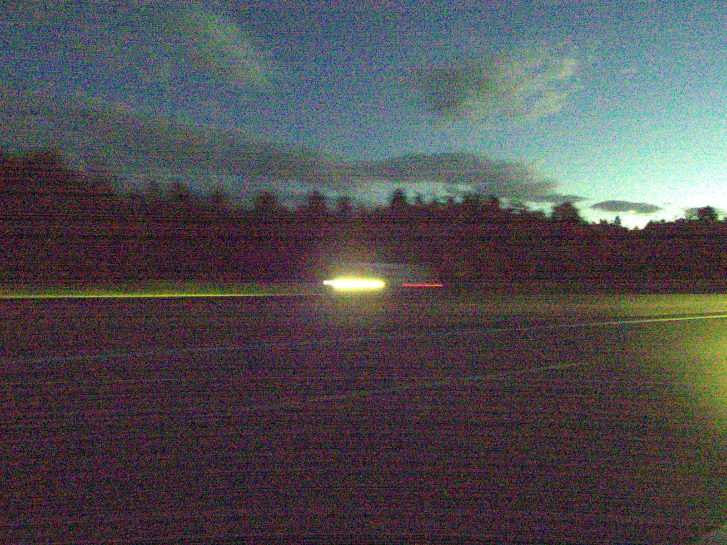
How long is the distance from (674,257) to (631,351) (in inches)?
3435

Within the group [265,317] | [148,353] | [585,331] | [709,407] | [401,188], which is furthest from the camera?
[401,188]

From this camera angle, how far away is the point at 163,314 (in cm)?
889

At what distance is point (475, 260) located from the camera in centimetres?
5175

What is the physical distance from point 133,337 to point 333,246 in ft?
159

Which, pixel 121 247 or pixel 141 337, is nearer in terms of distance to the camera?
pixel 141 337

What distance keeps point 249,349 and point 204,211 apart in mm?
47059

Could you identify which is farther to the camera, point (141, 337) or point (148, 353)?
point (141, 337)

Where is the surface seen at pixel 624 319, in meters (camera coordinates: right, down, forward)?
(8.79, 1.52, 15.12)

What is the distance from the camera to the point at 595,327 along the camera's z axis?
1278 centimetres

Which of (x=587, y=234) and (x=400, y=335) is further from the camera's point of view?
(x=587, y=234)

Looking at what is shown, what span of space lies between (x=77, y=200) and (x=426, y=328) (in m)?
42.2

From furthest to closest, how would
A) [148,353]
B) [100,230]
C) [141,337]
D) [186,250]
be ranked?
[186,250], [100,230], [141,337], [148,353]

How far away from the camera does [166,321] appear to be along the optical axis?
8.89 m

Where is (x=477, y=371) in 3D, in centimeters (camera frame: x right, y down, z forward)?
(172, 144, 675)

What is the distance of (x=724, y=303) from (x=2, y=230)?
62835 millimetres

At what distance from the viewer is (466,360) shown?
7572mm

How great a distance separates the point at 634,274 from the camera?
70.8m

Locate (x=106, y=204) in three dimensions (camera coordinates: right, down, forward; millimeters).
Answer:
(-27754, -7100, 48040)

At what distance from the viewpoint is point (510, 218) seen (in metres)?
67.0

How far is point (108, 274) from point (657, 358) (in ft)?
152

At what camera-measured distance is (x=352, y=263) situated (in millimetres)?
46255

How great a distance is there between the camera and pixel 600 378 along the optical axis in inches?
256
